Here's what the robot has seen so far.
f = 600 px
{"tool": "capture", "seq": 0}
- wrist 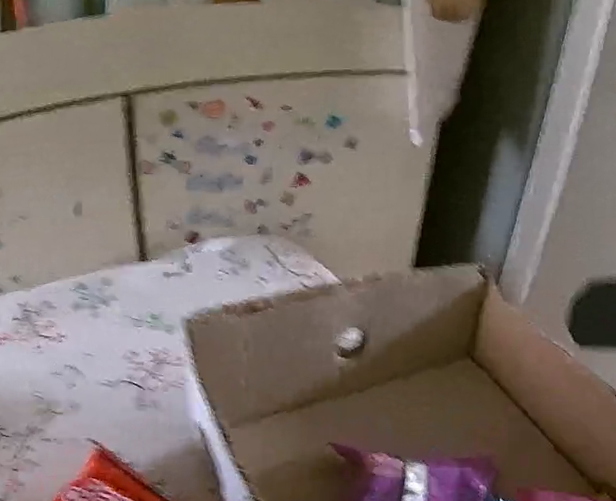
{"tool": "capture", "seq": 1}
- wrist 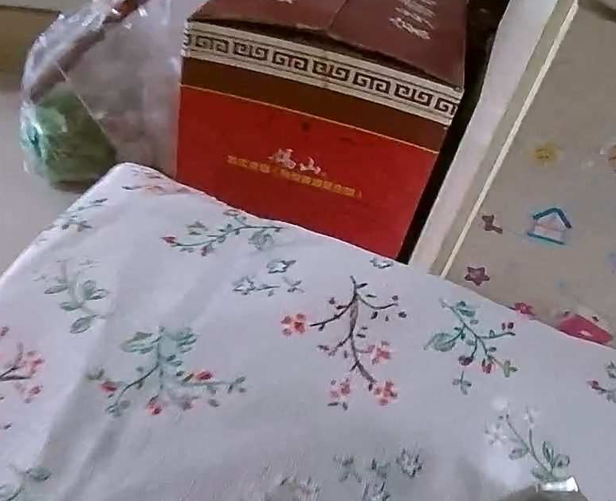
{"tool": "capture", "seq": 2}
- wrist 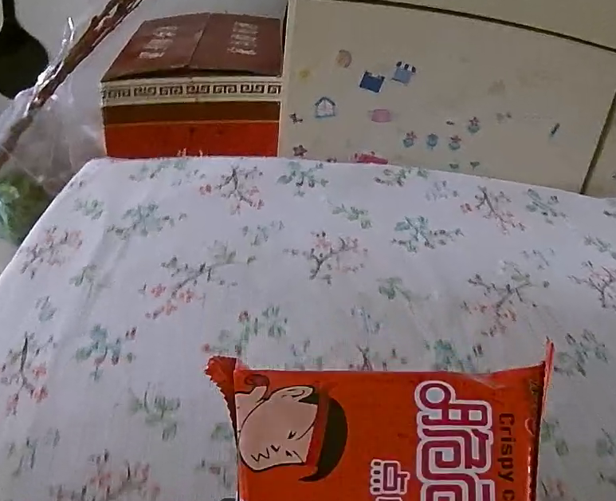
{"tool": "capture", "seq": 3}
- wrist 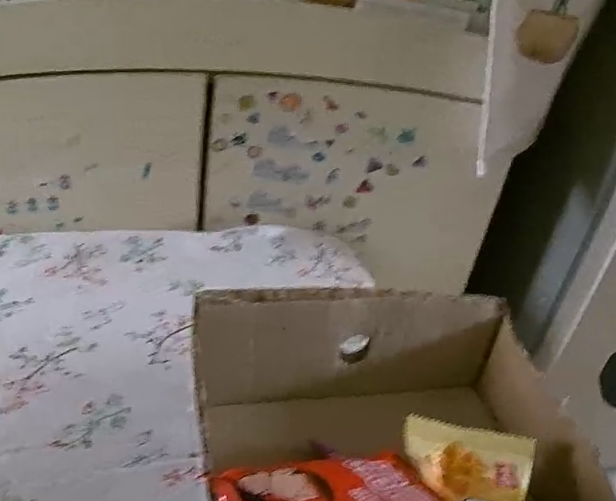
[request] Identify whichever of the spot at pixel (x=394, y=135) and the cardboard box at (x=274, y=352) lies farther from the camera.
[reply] the spot at pixel (x=394, y=135)
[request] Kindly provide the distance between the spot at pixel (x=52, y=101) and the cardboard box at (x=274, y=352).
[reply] 10.4 inches
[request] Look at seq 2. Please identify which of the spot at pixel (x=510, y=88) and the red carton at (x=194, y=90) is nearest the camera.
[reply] the spot at pixel (x=510, y=88)
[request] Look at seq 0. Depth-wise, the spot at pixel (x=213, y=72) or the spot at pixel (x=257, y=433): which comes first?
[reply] the spot at pixel (x=257, y=433)
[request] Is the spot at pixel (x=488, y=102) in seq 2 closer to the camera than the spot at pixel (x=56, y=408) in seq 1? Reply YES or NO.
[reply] NO
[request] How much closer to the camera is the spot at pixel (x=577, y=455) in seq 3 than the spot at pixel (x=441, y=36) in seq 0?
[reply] 6.8 inches
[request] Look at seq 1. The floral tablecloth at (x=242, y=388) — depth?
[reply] 8.3 inches
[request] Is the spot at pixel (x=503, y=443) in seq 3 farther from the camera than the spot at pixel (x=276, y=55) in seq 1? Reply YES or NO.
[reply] NO
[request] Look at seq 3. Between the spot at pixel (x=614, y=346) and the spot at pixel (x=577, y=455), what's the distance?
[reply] 11.5 inches
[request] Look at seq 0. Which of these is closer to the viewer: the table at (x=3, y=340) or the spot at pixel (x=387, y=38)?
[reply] the table at (x=3, y=340)
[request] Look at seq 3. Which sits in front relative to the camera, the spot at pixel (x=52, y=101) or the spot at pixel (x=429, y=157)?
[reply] the spot at pixel (x=52, y=101)
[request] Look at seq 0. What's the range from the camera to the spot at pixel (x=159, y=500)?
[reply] 10.0 inches
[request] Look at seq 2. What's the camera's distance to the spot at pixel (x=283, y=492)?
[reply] 4.5 inches
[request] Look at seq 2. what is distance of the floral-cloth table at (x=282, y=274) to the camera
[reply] 14.6 inches
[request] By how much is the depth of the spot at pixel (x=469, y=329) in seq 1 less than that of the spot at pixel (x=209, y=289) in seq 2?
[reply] 4.7 inches
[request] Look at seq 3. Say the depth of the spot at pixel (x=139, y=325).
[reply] 15.6 inches
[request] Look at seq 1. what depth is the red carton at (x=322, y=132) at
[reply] 17.4 inches
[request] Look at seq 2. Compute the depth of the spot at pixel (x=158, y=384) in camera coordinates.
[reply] 11.7 inches
